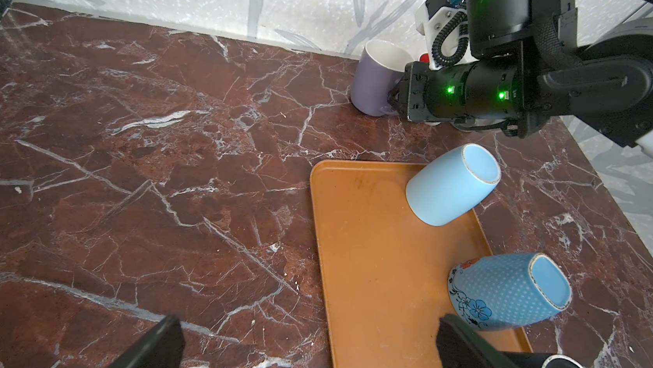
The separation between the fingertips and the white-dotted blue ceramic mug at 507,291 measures 0.294 metres.
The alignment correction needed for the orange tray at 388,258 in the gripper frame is 0.108 metres right and 0.159 metres down.
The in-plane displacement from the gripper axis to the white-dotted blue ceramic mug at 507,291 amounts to 0.217 metres right and 0.140 metres down.
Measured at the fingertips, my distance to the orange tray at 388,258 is 0.284 metres.
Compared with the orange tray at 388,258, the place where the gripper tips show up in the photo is lower.
